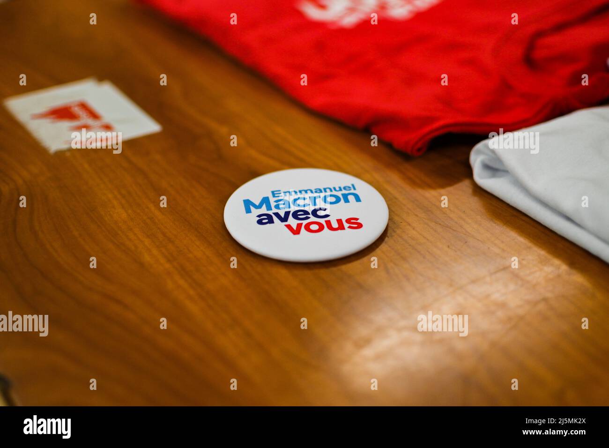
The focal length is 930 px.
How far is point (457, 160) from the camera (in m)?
0.356
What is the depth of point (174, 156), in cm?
35.9
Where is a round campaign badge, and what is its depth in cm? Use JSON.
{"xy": [306, 214], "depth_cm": 31.6}
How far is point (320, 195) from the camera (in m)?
0.325
